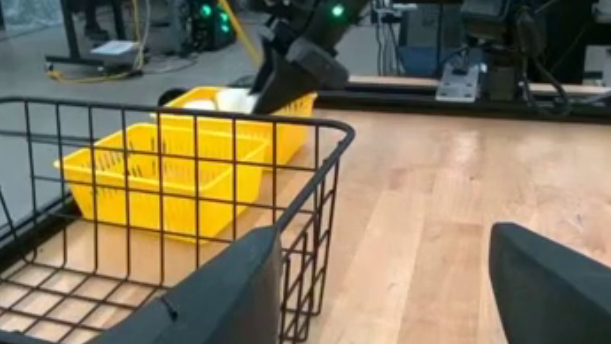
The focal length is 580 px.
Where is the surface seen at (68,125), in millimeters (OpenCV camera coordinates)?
(-1385, -279, 3413)

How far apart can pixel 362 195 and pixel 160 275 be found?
20.5 cm

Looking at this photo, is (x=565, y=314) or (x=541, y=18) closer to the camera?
(x=565, y=314)

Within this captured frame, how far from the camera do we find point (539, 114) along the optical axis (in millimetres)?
719

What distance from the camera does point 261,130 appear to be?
0.579m

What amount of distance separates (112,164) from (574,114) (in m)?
0.551

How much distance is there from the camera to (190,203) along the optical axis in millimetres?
467

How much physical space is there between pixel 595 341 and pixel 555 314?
10 mm

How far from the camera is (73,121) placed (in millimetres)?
3474

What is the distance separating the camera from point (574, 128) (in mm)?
692

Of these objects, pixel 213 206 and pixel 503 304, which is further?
pixel 213 206

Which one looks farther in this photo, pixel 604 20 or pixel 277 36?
pixel 604 20

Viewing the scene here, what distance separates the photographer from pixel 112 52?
4368 millimetres

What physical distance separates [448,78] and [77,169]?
52.5cm

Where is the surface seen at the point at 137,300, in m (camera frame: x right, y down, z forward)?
(-0.119, 0.091, 0.419)

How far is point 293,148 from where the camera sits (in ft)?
2.067

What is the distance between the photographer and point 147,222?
49.0cm

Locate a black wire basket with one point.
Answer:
(29,226)
